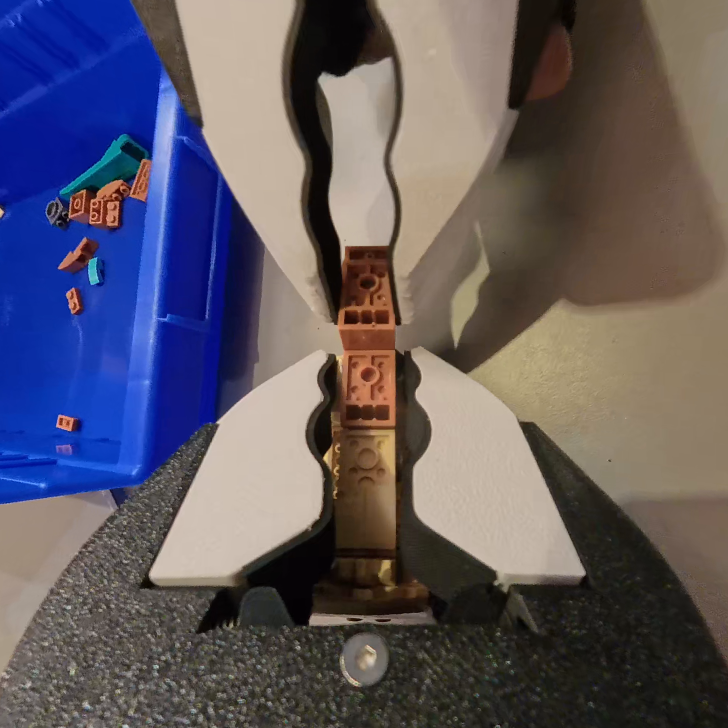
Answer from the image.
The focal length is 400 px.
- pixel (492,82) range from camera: 8.1 centimetres
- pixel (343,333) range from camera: 11.5 centimetres
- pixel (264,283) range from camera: 20.6 centimetres
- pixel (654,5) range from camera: 14.5 centimetres
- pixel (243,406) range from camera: 10.0 centimetres
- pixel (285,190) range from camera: 9.8 centimetres
